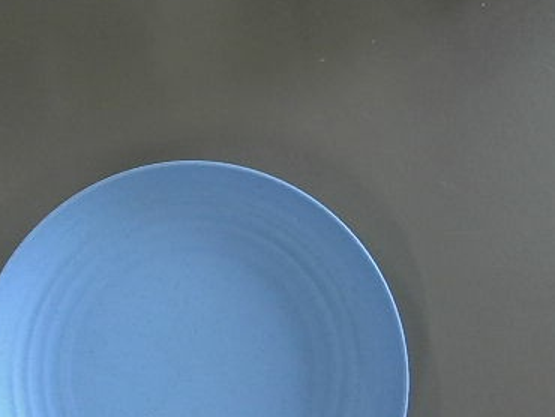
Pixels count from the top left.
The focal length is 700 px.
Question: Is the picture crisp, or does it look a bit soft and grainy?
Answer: It looks a bit soft and grainy, with fairly dim lighting.

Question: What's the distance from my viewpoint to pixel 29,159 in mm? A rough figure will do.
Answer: 387 millimetres

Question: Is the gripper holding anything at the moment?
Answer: No gripper or held object is visible

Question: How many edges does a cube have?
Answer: A cube has twelve edges.

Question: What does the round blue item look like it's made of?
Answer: It looks like it could be plastic or a similar smooth, matte material.

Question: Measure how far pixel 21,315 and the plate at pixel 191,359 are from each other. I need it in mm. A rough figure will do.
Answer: 94 millimetres

